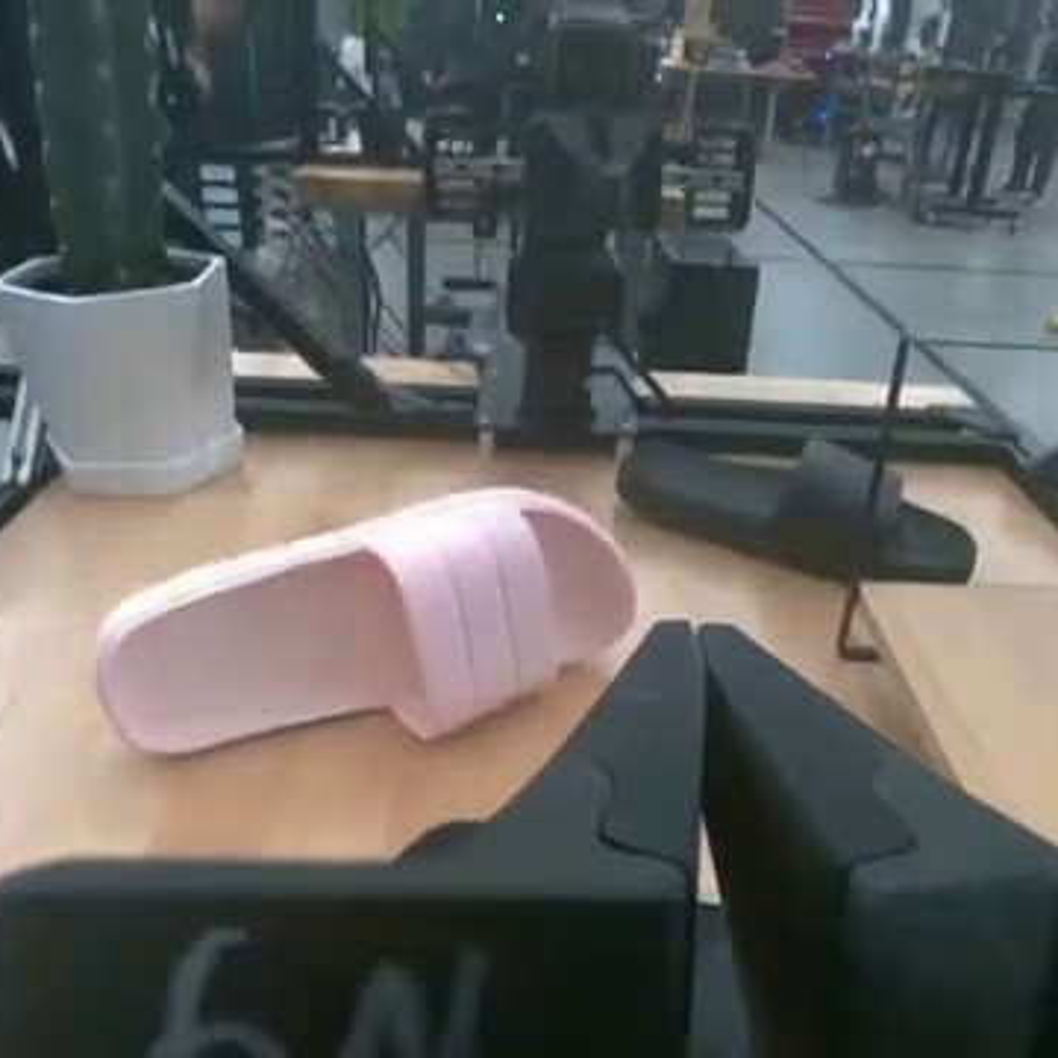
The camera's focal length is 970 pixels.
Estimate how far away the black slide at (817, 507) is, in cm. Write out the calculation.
Actual span ≈ 23.4 cm
Edge pixels: (634, 450), (973, 556)
Span in the image = √((973 - 634)² + (556 - 450)²) = 355 px
Distance from the camera = focal length × actual span / span in the image = 970 × 23.4 / 355 = 63.9 cm
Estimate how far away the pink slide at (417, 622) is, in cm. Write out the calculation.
Actual span ≈ 23.9 cm
Edge pixels: (108, 712), (625, 563)
Span in the image = √((625 - 108)² + (712 - 563)²) = 538 px
Distance from the camera = focal length × actual span / span in the image = 970 × 23.9 / 538 = 43.1 cm
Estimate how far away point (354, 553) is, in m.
0.418
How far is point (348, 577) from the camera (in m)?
0.424
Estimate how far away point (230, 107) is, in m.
1.955
